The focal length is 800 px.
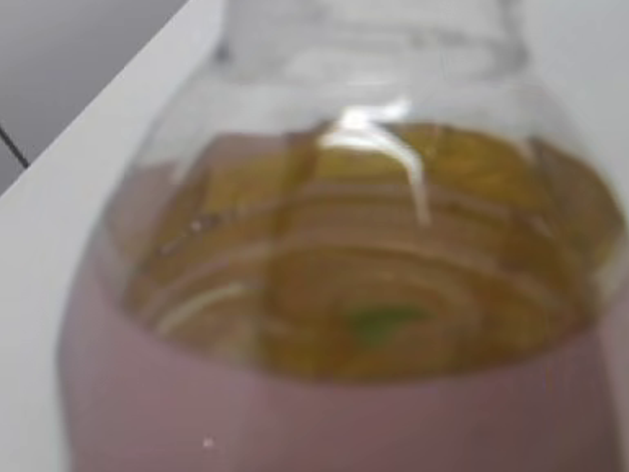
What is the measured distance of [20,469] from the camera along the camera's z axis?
0.30 m

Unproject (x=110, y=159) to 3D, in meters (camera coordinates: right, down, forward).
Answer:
(-0.110, -0.041, 0.435)

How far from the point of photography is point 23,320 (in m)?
0.36

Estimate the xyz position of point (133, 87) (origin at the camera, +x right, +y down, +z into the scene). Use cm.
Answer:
(-10.9, -9.0, 48.8)

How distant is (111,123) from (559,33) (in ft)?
0.82

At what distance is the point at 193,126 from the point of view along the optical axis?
1.414 feet

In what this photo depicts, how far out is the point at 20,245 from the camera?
0.40 metres

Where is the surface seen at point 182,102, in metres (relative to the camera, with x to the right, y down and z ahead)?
(-0.074, -0.075, 0.452)

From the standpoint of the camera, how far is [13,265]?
1.295ft

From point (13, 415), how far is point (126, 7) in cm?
35.9

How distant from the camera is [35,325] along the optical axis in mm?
355

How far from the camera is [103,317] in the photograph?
0.34 m

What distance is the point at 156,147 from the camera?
0.43 metres

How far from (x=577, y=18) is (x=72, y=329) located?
26.6 cm

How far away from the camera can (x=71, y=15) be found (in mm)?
555
